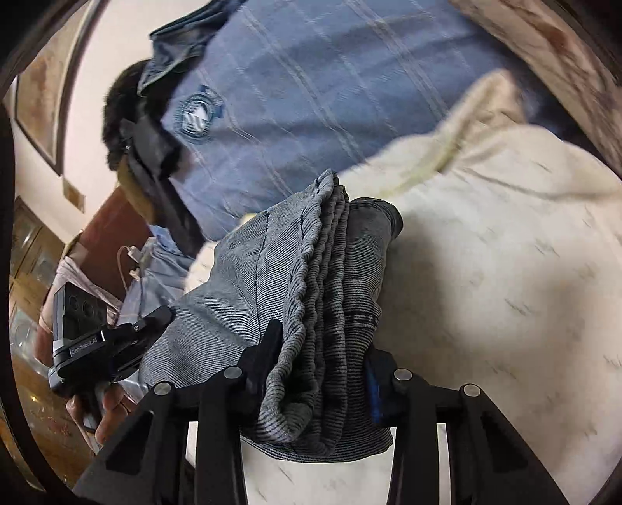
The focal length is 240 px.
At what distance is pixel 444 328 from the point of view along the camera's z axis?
0.166 m

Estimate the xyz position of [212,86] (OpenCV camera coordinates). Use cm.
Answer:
(-20.6, -36.8, 35.9)

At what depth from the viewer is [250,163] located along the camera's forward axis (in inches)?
17.44

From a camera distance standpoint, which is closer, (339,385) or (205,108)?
(339,385)

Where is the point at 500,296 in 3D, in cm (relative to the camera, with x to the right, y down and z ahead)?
(14.9, 2.5, 14.5)

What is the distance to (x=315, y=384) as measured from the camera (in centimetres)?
8.6

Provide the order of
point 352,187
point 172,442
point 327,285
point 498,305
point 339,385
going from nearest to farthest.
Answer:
1. point 172,442
2. point 339,385
3. point 327,285
4. point 498,305
5. point 352,187

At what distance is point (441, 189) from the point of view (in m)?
0.244

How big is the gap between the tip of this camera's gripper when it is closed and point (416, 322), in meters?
0.104

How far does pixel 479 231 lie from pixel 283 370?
0.693 ft

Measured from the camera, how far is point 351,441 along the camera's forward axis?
82mm

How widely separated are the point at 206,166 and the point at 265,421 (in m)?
0.561

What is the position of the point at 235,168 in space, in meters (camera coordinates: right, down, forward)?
(-0.165, -0.207, 0.462)

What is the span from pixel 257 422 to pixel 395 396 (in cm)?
4.8

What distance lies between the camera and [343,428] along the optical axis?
8.4cm

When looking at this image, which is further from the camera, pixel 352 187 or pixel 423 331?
pixel 352 187

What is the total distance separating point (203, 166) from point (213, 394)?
1.816ft

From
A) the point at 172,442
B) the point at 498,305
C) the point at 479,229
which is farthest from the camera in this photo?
the point at 479,229

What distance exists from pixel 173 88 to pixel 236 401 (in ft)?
2.146

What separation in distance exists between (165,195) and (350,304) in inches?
25.70

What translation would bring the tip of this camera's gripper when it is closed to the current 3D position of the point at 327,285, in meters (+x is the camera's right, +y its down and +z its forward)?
(0.007, -0.026, -0.011)

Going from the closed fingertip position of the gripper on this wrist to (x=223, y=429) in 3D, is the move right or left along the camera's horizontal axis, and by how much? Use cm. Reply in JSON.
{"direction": "left", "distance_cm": 2.7}

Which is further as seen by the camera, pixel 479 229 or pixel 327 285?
pixel 479 229

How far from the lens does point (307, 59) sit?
0.283m

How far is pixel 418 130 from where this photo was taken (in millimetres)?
290

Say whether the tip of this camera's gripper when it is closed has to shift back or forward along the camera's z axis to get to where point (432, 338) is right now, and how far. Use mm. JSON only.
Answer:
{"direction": "forward", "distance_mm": 39}

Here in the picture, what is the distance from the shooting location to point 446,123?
241mm
